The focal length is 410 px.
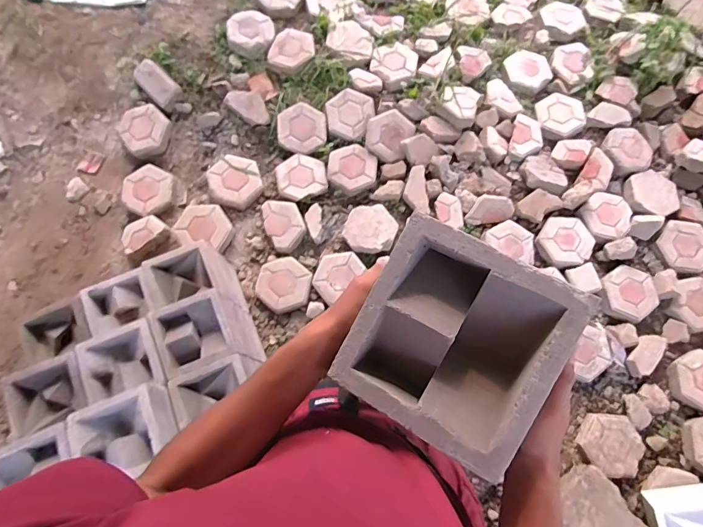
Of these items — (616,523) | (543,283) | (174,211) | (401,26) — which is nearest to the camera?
(543,283)

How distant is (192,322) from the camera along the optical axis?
47.39 inches

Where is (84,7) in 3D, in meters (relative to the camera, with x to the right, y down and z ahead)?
(-1.154, -1.105, 1.929)

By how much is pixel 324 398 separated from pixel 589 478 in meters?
1.14

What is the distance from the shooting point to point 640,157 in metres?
1.64

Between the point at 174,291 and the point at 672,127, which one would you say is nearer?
the point at 174,291

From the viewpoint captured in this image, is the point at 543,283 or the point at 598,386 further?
the point at 598,386

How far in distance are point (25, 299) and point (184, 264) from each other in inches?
30.73

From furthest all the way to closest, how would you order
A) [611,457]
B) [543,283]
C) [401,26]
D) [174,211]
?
[401,26] > [174,211] > [611,457] > [543,283]

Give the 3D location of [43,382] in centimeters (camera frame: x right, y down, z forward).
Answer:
(-84.3, 33.1, 117.5)

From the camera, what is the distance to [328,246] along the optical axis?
1675 mm

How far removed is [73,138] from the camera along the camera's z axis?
6.078 ft

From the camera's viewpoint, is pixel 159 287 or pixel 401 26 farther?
pixel 401 26

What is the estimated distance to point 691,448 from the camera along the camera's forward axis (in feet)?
4.31

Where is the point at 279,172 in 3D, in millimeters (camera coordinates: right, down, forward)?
(-289, -370, 1731)

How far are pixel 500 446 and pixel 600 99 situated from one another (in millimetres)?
1923

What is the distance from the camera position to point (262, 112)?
1799mm

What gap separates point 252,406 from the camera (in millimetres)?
430

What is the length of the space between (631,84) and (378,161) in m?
1.16

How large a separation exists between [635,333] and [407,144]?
1.12m

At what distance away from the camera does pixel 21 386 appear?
1156 mm

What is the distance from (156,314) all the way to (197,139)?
2.910ft

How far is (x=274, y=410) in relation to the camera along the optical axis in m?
0.44
